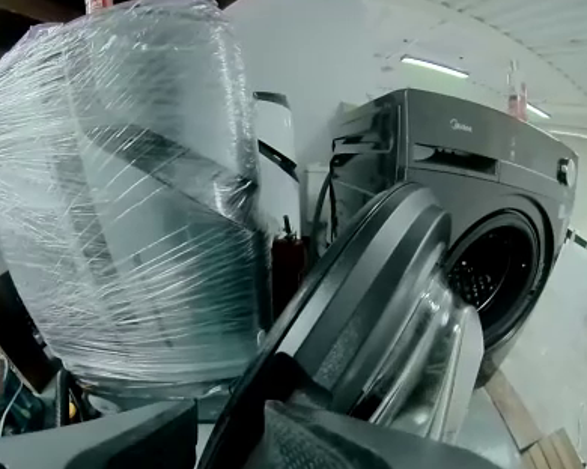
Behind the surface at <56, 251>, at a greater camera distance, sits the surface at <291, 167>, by 97.2 cm.
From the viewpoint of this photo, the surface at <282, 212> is 126.2 cm away.
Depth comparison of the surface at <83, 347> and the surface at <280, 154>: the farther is the surface at <280, 154>.
